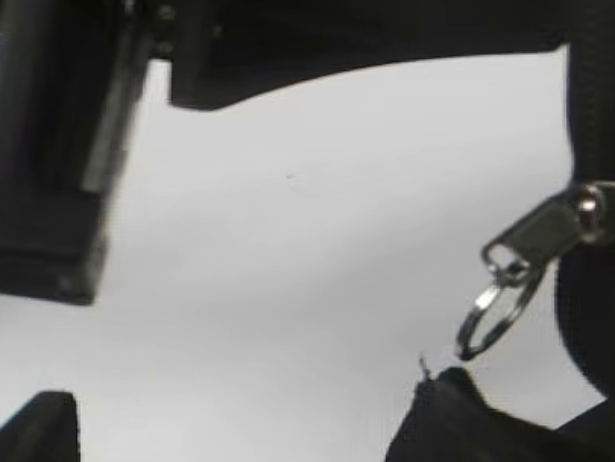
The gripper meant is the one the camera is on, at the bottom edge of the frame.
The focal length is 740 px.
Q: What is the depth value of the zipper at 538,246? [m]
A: The depth is 0.141 m.
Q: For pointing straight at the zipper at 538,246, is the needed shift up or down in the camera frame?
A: It's up.
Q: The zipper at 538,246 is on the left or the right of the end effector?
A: That's right.
